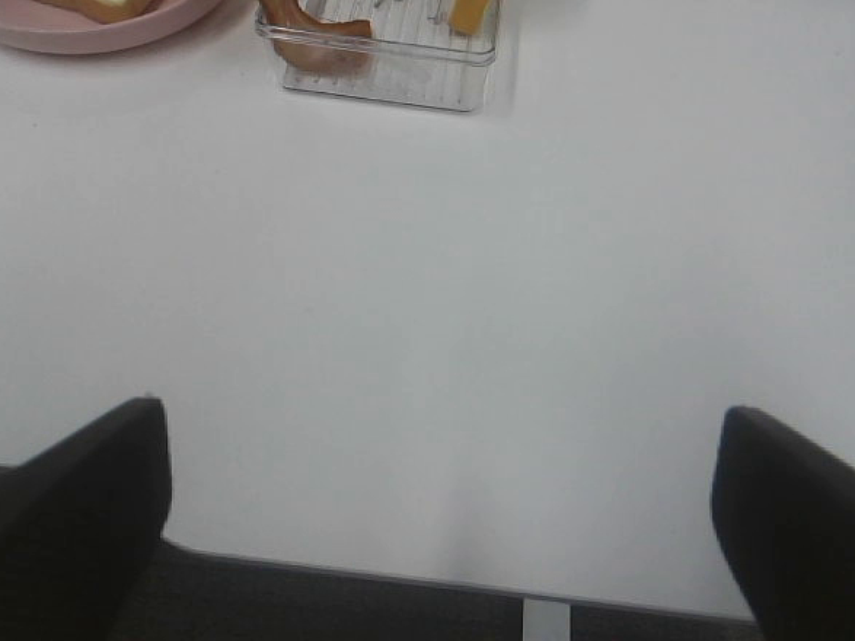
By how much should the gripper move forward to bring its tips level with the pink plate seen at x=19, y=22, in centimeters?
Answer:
Approx. 36.1 centimeters.
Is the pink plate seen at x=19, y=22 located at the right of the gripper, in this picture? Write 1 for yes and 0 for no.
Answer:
0
